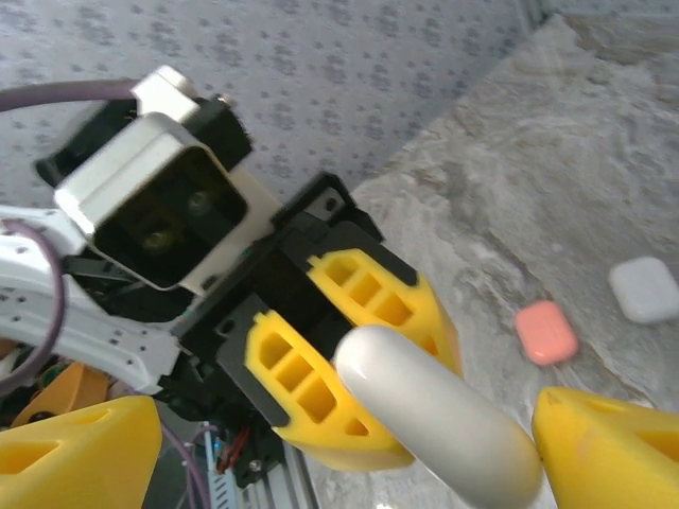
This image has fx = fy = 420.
[INFO] the small white case seen at (x=645, y=288) z distance from camera: 13.7 in.
[INFO] the pink case seen at (x=547, y=331) span across: 1.8 in.
[INFO] the white oblong case seen at (x=446, y=431) observed depth: 3.6 in.
[INFO] camera range to the pink case seen at (x=547, y=331): 14.8 in.
[INFO] the marbled tabletop seen at (x=552, y=159) z distance from camera: 20.3 in.
